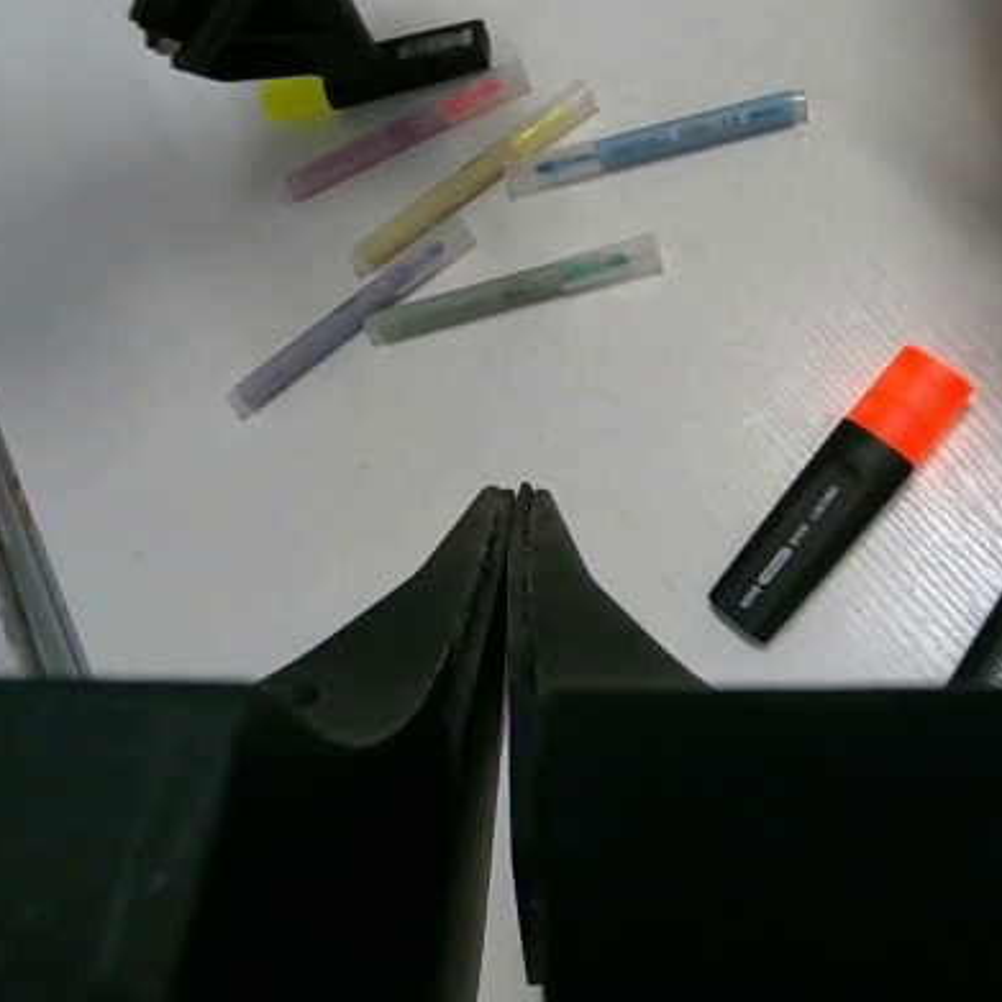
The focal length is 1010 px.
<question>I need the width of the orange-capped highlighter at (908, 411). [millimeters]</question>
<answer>Just about 26 mm.</answer>
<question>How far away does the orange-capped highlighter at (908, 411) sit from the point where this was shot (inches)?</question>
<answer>12.4 in from the camera.</answer>
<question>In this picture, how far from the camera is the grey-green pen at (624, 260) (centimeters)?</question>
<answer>Close to 37.6 cm.</answer>
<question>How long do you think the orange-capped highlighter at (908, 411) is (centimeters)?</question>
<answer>10.7 cm, roughly.</answer>
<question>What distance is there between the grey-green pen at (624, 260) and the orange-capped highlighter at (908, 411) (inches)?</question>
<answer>Roughly 4.7 in.</answer>
